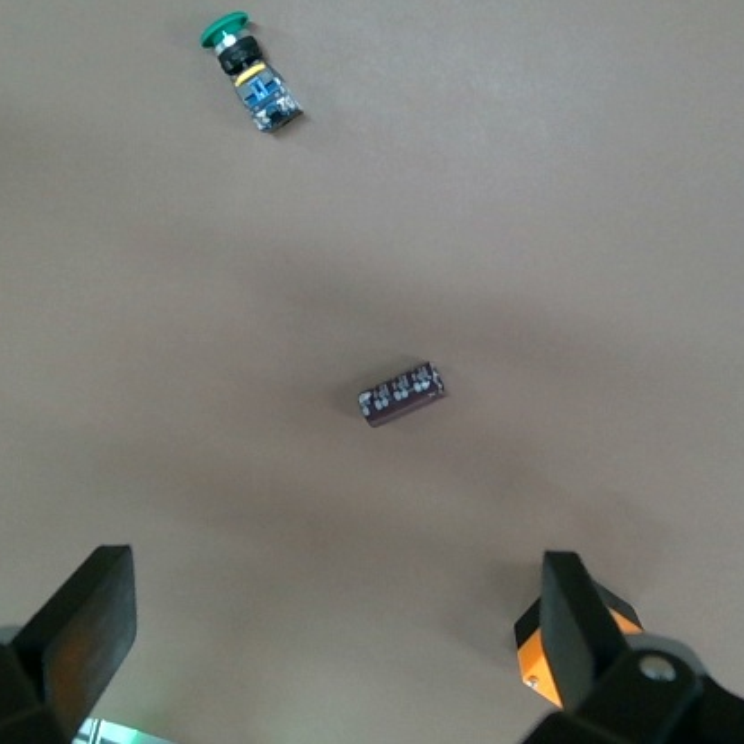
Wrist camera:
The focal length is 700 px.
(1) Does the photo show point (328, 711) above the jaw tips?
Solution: no
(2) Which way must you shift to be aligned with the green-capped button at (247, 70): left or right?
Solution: left
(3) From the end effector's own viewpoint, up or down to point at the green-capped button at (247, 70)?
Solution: up
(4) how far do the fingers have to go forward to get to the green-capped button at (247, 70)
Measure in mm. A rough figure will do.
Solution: 334 millimeters
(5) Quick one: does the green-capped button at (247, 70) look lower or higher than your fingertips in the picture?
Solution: higher
